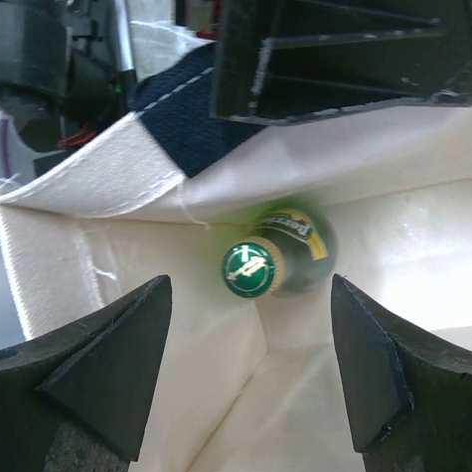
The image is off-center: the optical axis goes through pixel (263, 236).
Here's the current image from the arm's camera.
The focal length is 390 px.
<question>What is the position of the bottle expressed in the camera frame? Axes: x right, y up, z backward. Answer in mm.</question>
<answer>(6, -14, -176)</answer>
